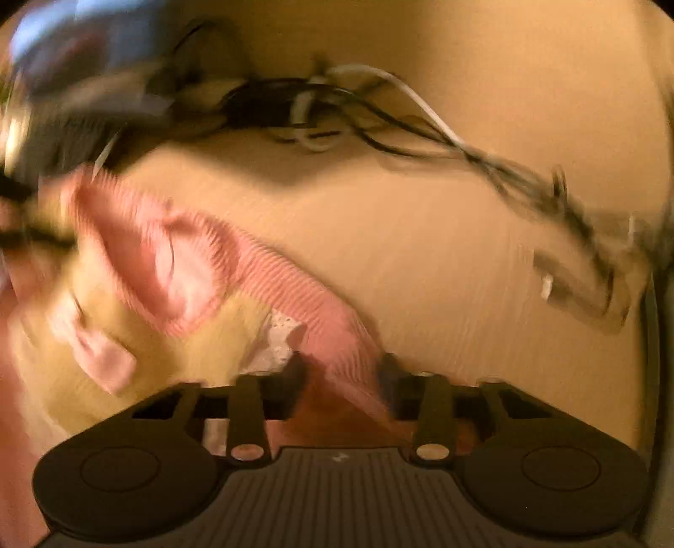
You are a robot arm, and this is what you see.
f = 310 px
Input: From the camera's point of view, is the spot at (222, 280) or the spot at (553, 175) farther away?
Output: The spot at (553, 175).
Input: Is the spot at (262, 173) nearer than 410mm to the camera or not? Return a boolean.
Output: True
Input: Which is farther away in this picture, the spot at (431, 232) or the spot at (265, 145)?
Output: The spot at (265, 145).
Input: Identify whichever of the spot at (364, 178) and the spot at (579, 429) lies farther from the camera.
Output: The spot at (364, 178).
